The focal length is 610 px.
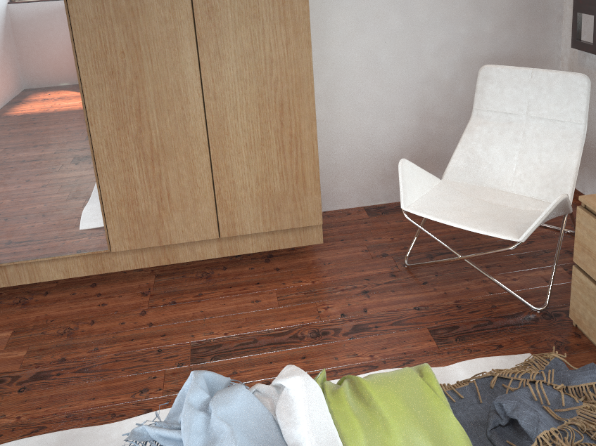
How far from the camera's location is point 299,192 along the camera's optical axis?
102 inches

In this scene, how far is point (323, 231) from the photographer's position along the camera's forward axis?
3106 mm

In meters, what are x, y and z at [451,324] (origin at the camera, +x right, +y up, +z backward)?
(0.57, -0.37, -2.36)

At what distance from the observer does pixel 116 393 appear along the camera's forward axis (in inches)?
85.9

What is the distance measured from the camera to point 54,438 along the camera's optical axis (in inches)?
79.1

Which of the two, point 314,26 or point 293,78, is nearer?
point 293,78

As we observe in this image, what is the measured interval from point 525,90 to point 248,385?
1.68 m

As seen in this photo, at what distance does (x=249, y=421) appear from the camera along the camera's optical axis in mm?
1494

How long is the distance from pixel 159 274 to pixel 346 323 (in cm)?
93

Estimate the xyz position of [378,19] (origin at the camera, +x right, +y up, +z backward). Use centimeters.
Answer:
(40, 100, -290)

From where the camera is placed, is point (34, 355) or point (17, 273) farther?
point (17, 273)

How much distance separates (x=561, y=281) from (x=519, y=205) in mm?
346

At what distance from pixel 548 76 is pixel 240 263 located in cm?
160

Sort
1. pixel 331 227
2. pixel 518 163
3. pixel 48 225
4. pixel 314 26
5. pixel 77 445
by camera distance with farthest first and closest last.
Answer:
pixel 331 227
pixel 314 26
pixel 518 163
pixel 48 225
pixel 77 445

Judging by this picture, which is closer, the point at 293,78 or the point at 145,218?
the point at 293,78

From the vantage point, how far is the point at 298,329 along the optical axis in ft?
7.90

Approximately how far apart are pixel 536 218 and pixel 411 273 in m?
0.58

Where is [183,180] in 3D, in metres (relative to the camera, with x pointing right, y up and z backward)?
(-0.46, 0.17, -2.49)

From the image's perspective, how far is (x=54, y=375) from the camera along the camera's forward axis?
7.52 feet

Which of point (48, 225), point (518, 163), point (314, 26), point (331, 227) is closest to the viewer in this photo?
point (48, 225)

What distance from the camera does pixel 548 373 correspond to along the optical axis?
1.59 metres

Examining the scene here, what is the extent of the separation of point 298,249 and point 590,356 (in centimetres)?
132

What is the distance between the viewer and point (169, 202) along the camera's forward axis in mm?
2528
